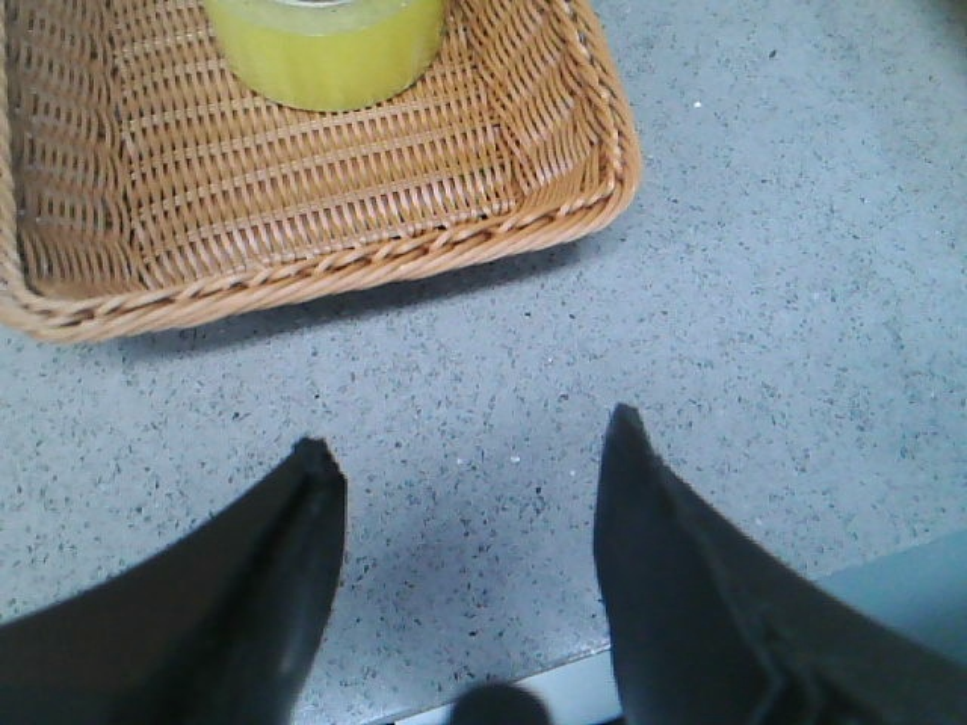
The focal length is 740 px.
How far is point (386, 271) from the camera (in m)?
0.262
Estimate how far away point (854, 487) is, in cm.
30.6
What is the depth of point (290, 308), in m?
0.326
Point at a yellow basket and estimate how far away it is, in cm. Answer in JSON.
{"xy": [173, 200], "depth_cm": 32.9}
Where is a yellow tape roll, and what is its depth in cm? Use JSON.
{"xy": [310, 53], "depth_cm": 31.1}
